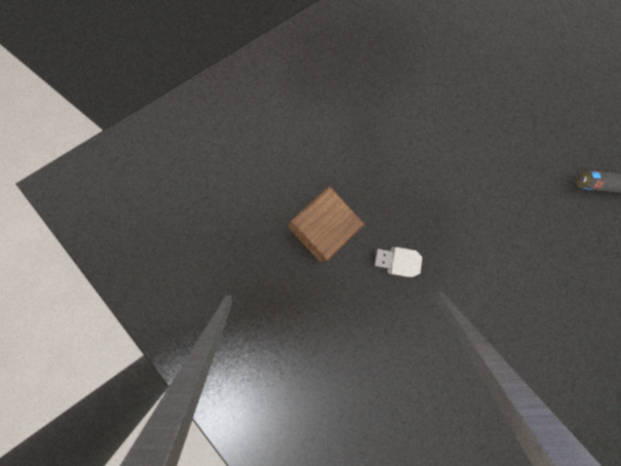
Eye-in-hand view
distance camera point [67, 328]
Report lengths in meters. 0.858 m.
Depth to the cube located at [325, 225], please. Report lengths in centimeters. 20.2 cm.
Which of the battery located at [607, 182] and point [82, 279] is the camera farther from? Point [82, 279].
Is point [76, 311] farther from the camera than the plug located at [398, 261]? Yep.
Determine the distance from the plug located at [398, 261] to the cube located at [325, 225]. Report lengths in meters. 0.064 m.
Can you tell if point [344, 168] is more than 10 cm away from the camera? Yep.
